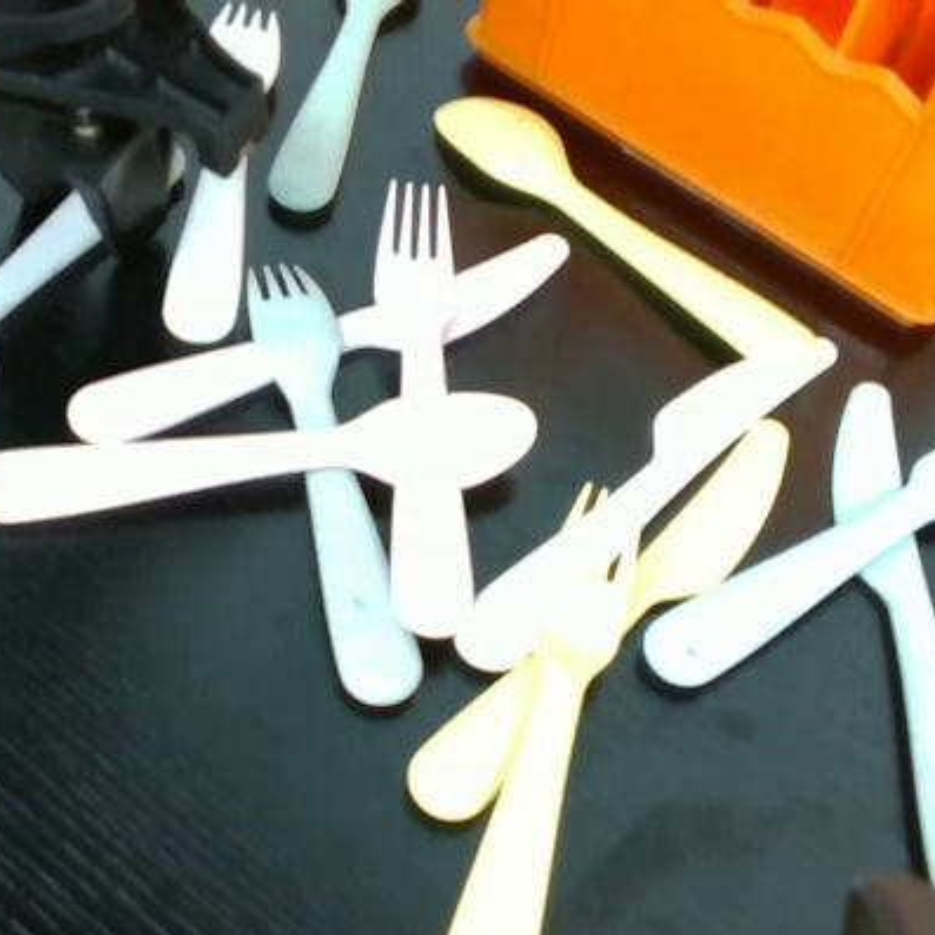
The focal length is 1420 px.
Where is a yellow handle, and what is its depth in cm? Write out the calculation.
Position in the image: (745, 319)
Edge pixels: (563, 200), (788, 350)
Size in pixels = sqrt((788 - 563)^2 + (350 - 200)^2) = 270 px
Physical size: about 9.0 cm
Depth = focal length * physical size / size in pixels = 1420 * 9.0 / 270 = 47.3 cm
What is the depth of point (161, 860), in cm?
34.1
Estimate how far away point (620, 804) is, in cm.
36.3
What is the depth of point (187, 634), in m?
0.375
